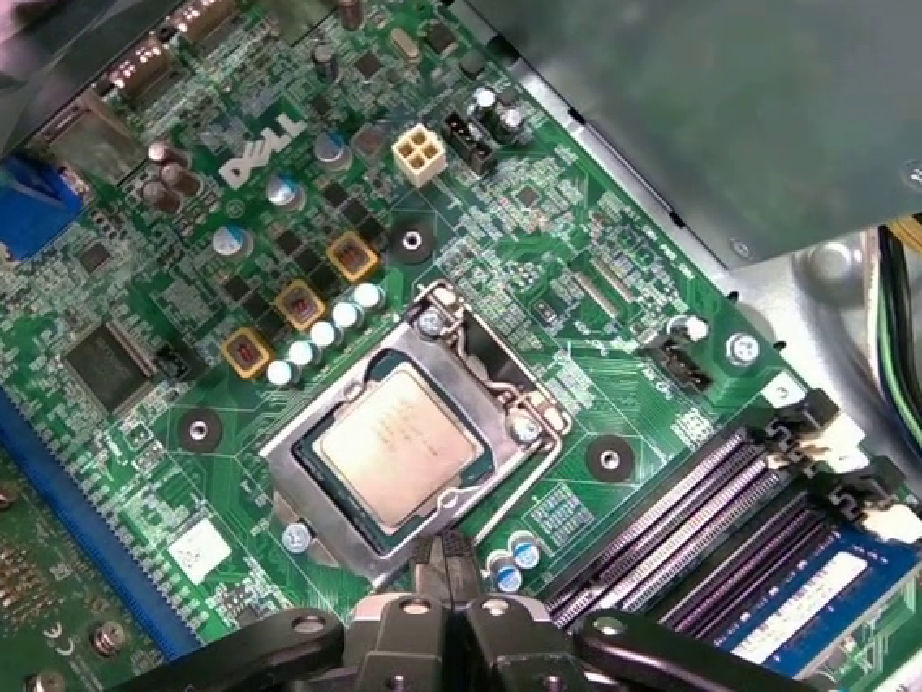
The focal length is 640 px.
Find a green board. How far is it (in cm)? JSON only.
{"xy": [570, 273], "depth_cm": 16.7}
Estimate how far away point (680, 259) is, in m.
0.17
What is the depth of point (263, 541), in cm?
16.5
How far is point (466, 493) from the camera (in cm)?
15.8
